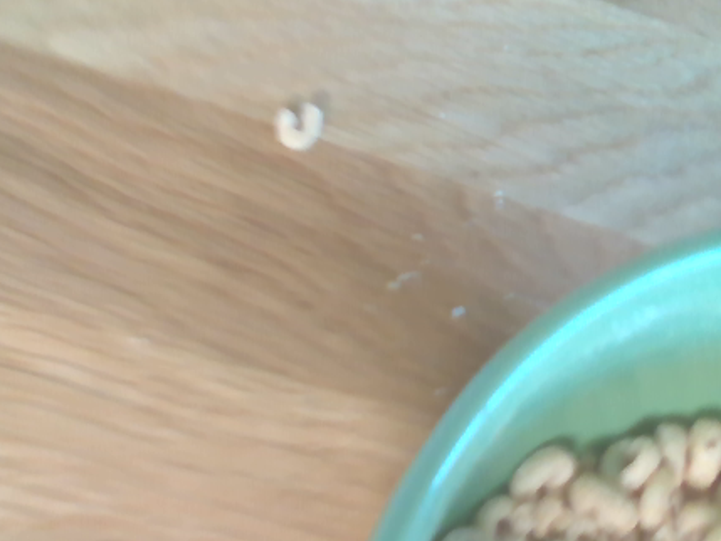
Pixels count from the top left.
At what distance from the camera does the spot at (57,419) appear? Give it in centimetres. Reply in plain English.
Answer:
The spot at (57,419) has a depth from the camera of 19.9cm.
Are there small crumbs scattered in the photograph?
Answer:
Yes, there are small crumbs scattered in the photograph.
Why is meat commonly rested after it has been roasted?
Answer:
Meat is commonly rested after roasting so that it retains more of its juices when it is carved.
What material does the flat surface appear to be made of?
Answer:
The flat surface appears to be made of wood.
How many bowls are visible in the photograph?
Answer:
One bowl is visible in the photograph.
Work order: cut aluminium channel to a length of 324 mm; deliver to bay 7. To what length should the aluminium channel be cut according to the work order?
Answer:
The aluminium channel should be cut to a length of 324 mm.
